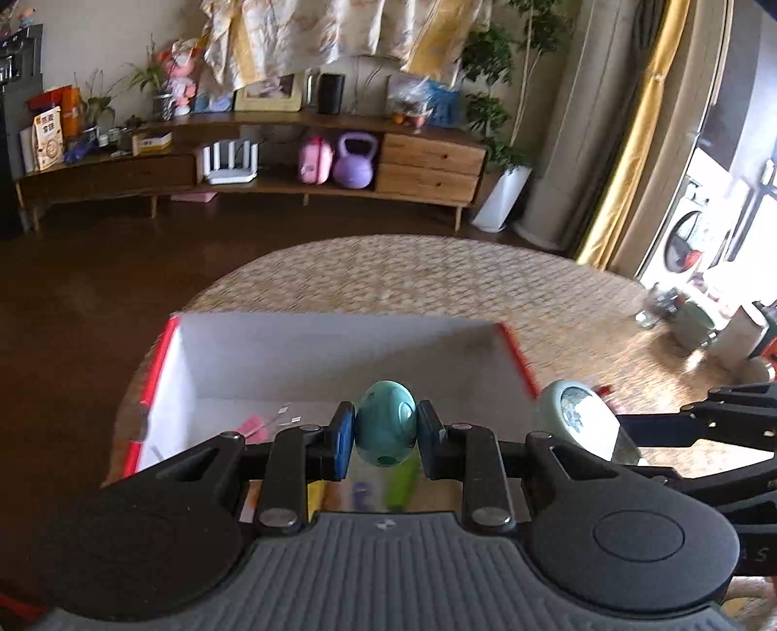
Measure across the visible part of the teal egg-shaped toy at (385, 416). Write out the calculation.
Physical size ≈ 3.6 cm
Endpoints: (385, 381), (385, 466)
Apparent size = 466 - 381 = 85 px
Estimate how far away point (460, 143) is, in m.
1.544
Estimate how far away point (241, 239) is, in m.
1.478
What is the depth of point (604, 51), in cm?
115.4
